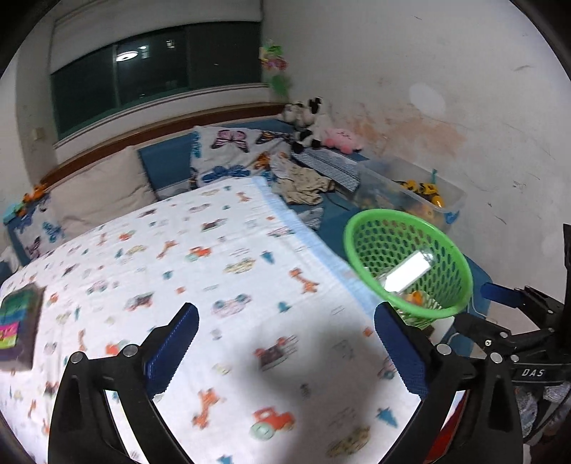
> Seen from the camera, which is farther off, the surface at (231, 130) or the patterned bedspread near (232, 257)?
Looks like the surface at (231, 130).
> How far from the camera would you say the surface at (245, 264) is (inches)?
Looks like 13.3 in.
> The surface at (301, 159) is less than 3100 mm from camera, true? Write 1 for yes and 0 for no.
1
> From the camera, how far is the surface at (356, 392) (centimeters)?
That's 18.6 cm.
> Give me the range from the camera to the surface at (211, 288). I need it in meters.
The surface at (211, 288) sits about 0.301 m away.
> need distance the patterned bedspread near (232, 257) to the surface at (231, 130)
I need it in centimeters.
Looks like 100.4 cm.
